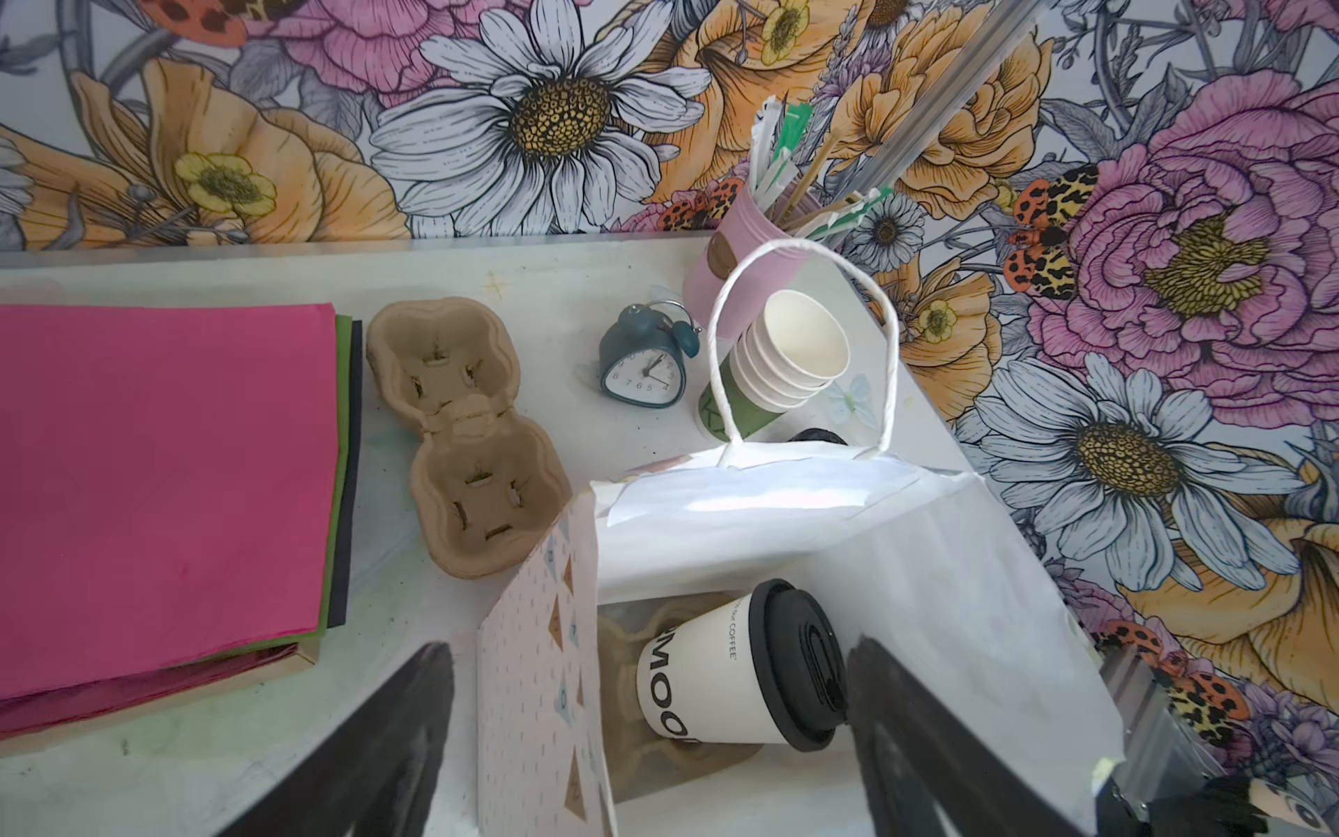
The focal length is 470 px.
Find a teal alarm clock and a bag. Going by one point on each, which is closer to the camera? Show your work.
Teal alarm clock: pixel (644, 344), depth ≈ 43.6 cm
Bag: pixel (895, 538), depth ≈ 26.9 cm
Compare the depths: 26.9 < 43.6
Answer: bag
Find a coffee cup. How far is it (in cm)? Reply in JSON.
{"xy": [741, 678], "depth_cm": 26.7}
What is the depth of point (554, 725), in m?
0.159
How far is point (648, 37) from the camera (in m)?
0.441
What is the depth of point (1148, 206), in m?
0.554
